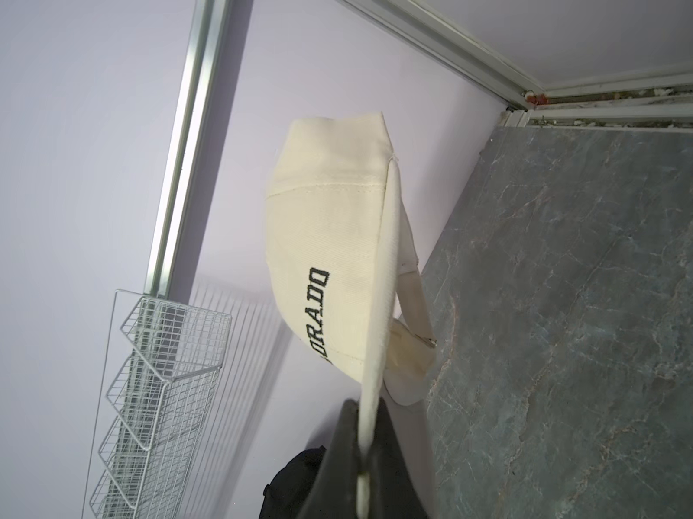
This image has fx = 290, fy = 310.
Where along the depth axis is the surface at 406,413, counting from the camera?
11.1 cm
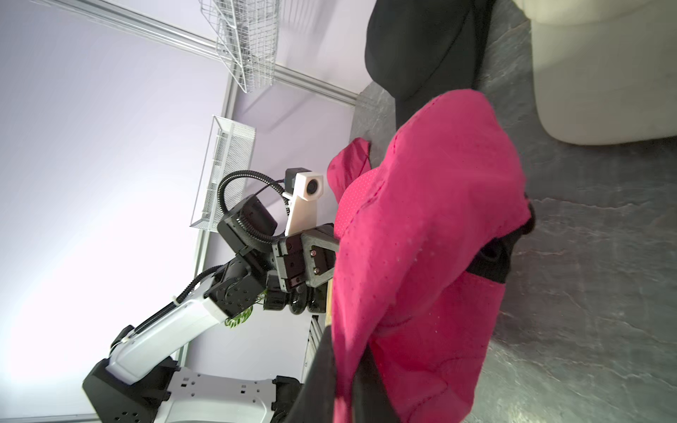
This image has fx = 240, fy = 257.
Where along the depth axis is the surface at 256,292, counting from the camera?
35.2 cm
